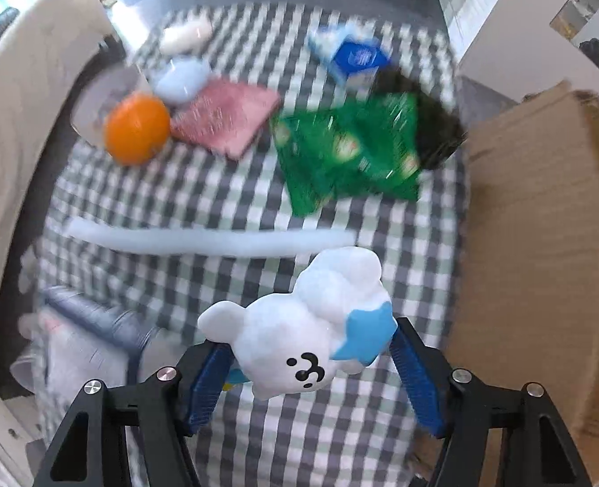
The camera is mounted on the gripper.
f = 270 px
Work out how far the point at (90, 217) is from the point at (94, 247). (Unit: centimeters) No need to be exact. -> Approximately 3 centimetres
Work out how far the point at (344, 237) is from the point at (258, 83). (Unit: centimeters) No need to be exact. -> Approximately 15 centimetres
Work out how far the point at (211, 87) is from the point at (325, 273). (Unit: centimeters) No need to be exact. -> Approximately 20 centimetres
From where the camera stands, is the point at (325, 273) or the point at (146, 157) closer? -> The point at (325, 273)
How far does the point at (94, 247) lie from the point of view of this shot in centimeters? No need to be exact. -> Approximately 17 centimetres
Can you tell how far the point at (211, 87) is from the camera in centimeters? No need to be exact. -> Approximately 20 centimetres
